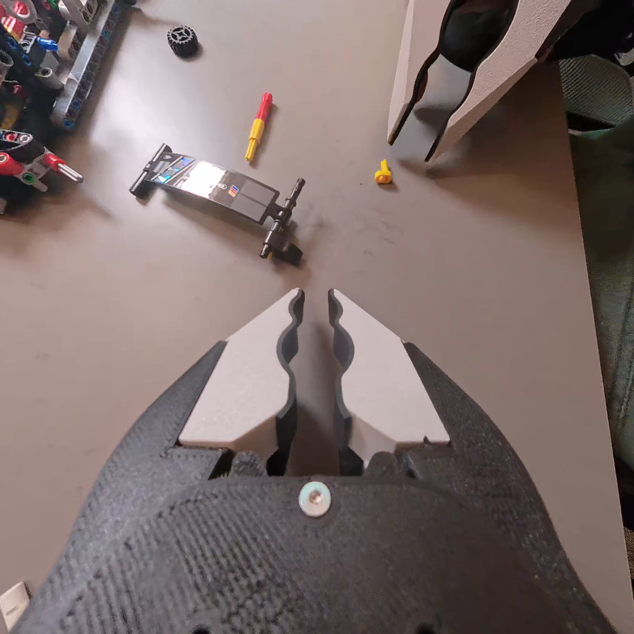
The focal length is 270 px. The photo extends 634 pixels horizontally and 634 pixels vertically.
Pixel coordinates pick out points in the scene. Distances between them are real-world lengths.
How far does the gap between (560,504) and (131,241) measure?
296 mm

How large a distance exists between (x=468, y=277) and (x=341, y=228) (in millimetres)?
91

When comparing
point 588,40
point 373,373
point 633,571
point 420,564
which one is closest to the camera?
point 420,564

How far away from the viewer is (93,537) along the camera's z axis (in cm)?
4.8

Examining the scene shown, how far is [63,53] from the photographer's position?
0.598 ft

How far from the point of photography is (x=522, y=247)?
184 millimetres

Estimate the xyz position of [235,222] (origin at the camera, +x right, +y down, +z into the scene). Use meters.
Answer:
(-0.054, -0.062, 0.175)

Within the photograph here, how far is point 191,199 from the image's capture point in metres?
0.176

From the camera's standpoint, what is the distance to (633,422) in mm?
149

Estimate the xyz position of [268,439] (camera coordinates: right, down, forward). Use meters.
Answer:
(-0.013, 0.032, 0.069)

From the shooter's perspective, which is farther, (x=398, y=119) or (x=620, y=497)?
(x=620, y=497)

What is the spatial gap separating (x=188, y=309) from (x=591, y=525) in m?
0.260

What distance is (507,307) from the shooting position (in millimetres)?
174

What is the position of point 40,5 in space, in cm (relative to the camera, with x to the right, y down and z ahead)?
(-17.8, -20.1, 17.1)

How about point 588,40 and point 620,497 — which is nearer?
point 620,497

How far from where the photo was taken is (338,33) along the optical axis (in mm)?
216

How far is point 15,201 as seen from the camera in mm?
167

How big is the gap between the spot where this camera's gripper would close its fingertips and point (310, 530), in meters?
0.118

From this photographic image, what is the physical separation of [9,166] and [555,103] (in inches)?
14.84

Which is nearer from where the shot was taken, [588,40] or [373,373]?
[373,373]

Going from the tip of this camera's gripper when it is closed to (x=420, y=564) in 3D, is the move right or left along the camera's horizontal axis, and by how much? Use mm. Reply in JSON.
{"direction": "right", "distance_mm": 17}

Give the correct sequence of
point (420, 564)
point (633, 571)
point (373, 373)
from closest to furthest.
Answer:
point (420, 564) < point (373, 373) < point (633, 571)

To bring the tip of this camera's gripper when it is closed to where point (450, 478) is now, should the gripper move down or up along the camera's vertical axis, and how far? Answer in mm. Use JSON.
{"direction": "down", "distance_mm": 49}

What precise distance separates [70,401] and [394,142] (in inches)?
10.42

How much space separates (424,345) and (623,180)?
0.208 metres

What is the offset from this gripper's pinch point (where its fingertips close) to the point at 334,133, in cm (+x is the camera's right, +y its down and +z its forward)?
(1.3, -12.0, 4.3)

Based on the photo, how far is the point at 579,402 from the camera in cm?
16.3
